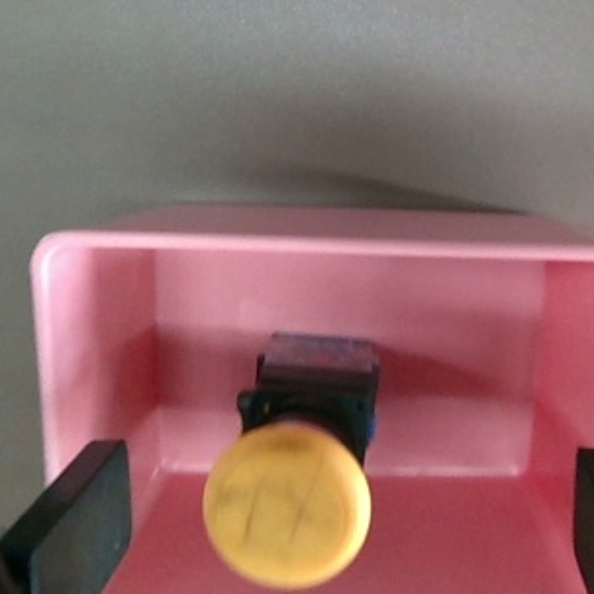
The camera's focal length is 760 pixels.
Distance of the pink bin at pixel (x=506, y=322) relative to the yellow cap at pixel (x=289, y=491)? 10.5 centimetres.
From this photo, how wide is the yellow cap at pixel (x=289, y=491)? 3.8 centimetres.
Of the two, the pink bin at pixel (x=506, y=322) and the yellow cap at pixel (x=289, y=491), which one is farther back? The pink bin.
